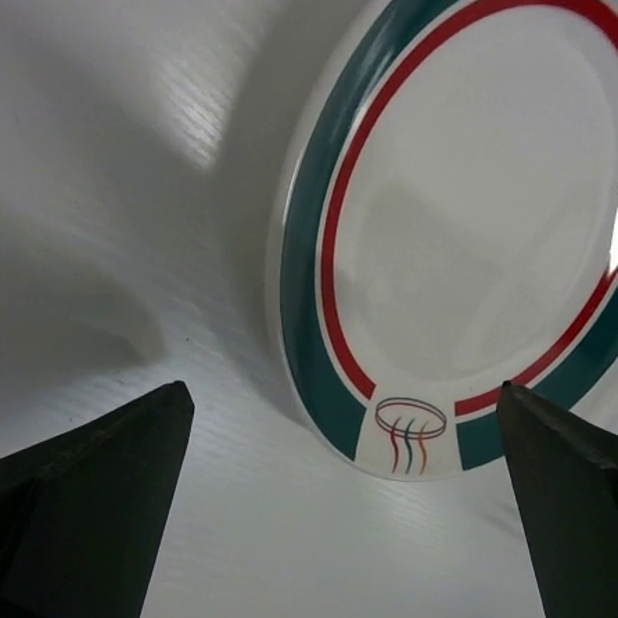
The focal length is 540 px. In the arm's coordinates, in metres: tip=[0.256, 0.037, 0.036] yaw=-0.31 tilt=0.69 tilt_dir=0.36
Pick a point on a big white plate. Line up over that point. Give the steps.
Big white plate: at (491, 180)
Where the gripper would land: (313, 368)
Error right in the picture ≈ 0.078 m
Error up in the picture ≈ 0.044 m
Picture right, in the arm's axes = (cos(yaw), sin(yaw)) = (cos(-0.31), sin(-0.31)) = (0.952, -0.305)
Picture up, in the arm's axes = (-sin(yaw), cos(yaw)) = (0.305, 0.952)
Move = error right × picture right + error up × picture up = 0.078 × (0.952, -0.305) + 0.044 × (0.305, 0.952) = (0.088, 0.018) m
Target = tip + move = (0.256, 0.037) + (0.088, 0.018) = (0.344, 0.055) m
Distance to move = √(0.088² + 0.018²) = 0.090 m
Lined up already (within 0.02 m)? 0.090 ≥ 0.02, so no
